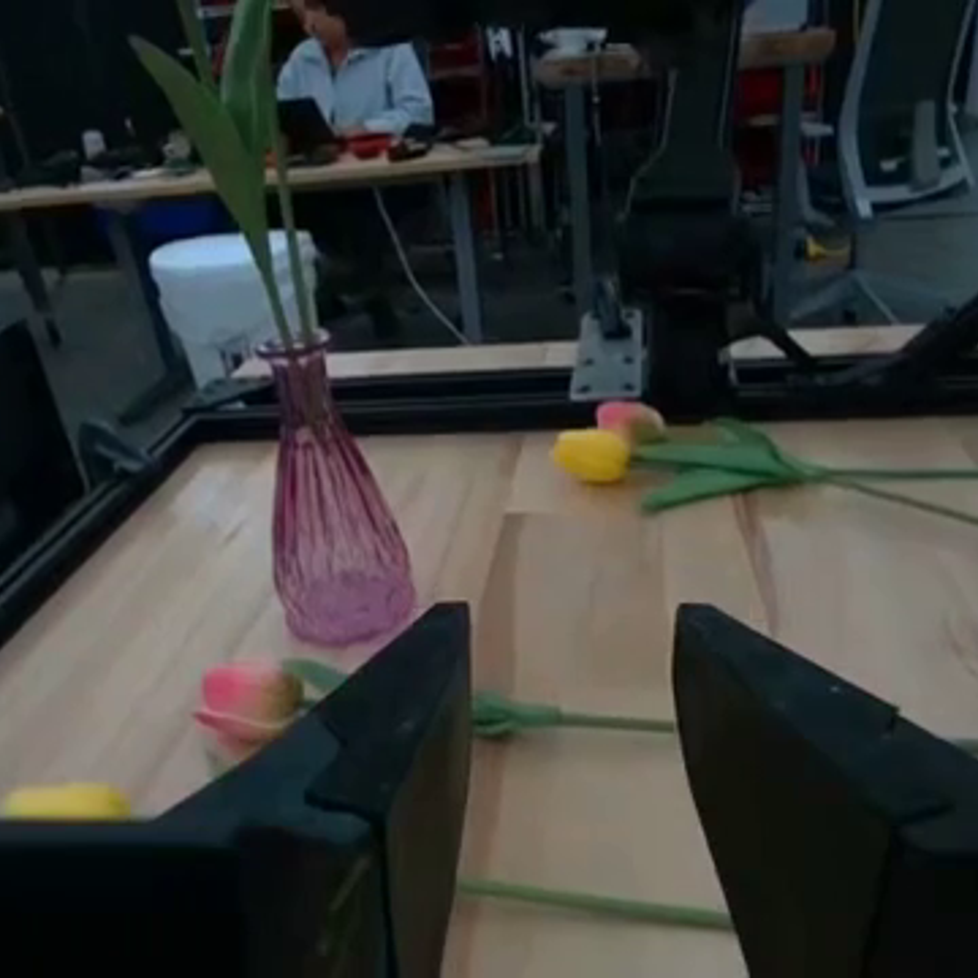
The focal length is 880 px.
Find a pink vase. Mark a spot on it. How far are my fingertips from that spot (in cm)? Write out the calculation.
Where the fingertips would meet: pixel (587, 650), depth ~ 11.0 cm
Pink vase: pixel (340, 555), depth ~ 41.8 cm
Forward = object depth - fingertip depth = 41.8 - 11.0 = 30.8 cm
Right of the fingertips ~ -8.8 cm
Down from the fingertips ~ 0.9 cm
Total distance = sqrt(forward**2 + right**2 + down**2) = sqrt(30.8**2 + (-8.8)**2 + 0.9**2) = 32.0 cm
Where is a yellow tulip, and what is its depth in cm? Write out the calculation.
Position in the image: (593, 452)
Opposite edges: (552, 456), (628, 456)
Span in the image = 628 - 552 = 76 px
Actual span ~ 4.7 cm
Distance = focal length * actual span / span in the image = 880 * 4.7 / 76 = 54.4 cm
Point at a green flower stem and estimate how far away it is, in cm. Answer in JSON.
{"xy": [479, 886], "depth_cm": 30.0}
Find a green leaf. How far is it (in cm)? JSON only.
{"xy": [702, 484], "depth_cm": 52.4}
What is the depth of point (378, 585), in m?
0.43
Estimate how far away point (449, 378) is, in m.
0.68
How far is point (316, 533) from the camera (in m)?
0.41
